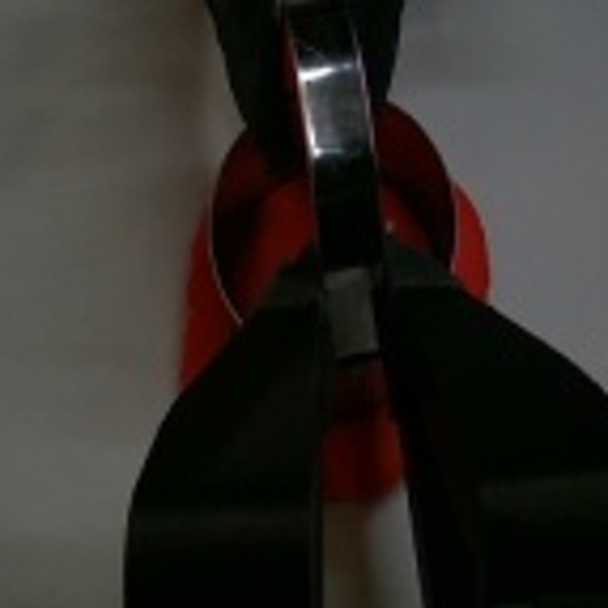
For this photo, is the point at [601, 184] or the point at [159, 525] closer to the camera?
The point at [159, 525]
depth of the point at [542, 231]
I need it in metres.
About 0.198 m
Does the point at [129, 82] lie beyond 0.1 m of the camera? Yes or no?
Yes
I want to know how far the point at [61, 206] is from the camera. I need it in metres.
About 0.206 m
